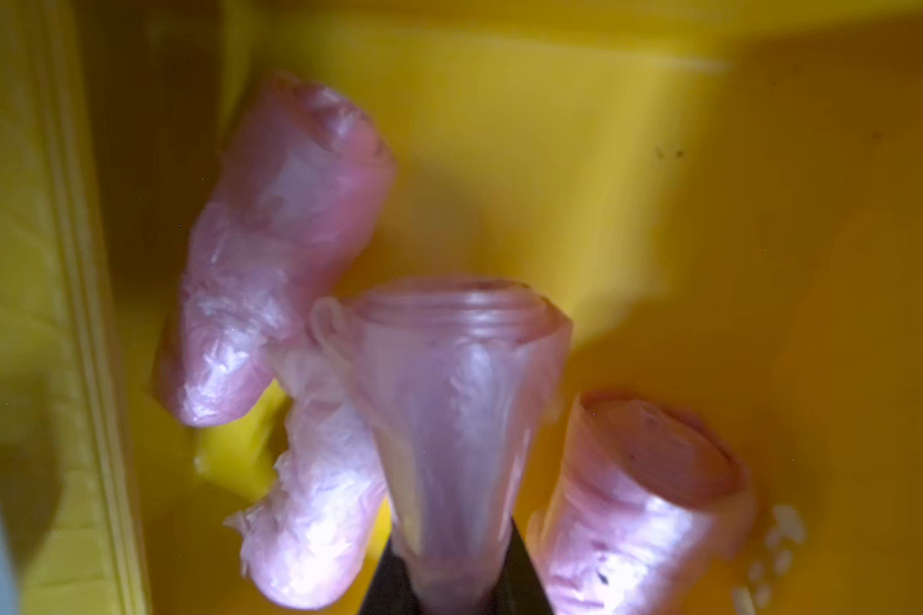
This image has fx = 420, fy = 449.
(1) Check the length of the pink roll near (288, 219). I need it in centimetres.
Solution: about 9.4 centimetres
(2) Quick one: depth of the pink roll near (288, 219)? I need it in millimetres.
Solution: about 98 millimetres
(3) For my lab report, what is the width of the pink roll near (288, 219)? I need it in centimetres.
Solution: about 3.6 centimetres
